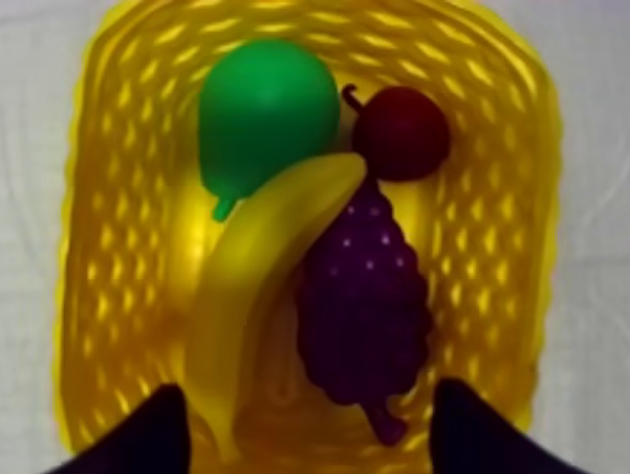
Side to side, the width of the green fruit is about 7 cm.
